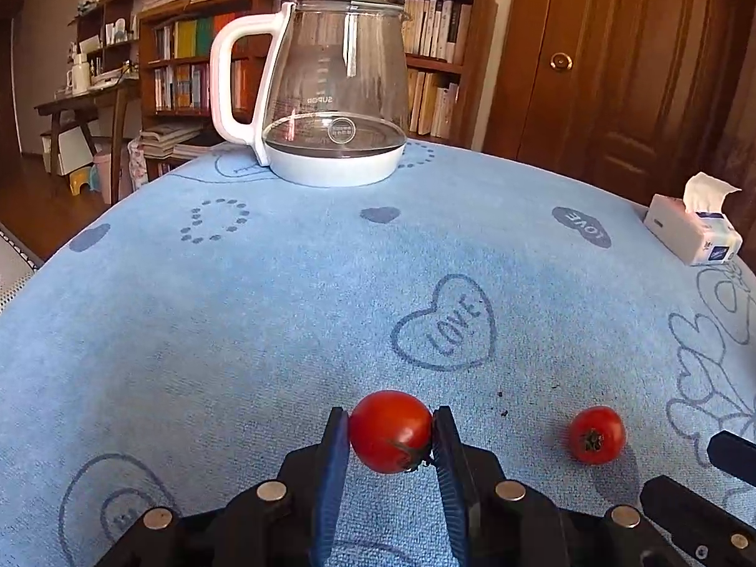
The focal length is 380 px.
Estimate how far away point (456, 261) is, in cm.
26.8
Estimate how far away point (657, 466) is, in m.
0.158
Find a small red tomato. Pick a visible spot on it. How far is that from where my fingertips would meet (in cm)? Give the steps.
Where the fingertips would meet: at (390, 419), depth ≈ 13.1 cm
Small red tomato: at (388, 425), depth ≈ 11.2 cm
Forward = object depth − fingertip depth = 11.2 − 13.1 = -1.9 cm
Right of the fingertips ≈ 0.0 cm
Down from the fingertips ≈ -0.3 cm
Total distance = √(forward² + right² + down²) = √((-1.9)² + 0.0² + (-0.3)²) = 1.9 cm
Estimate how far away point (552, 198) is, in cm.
39.7
